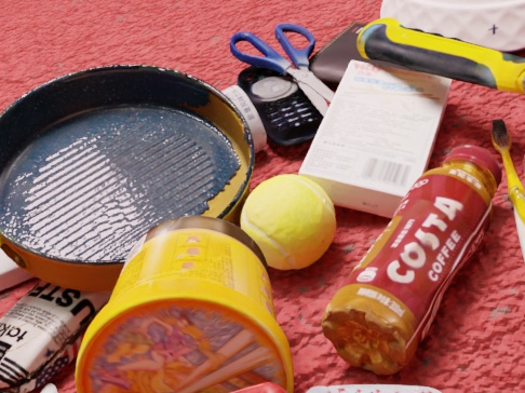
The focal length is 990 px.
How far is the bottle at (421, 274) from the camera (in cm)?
62.4
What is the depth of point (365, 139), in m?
0.736
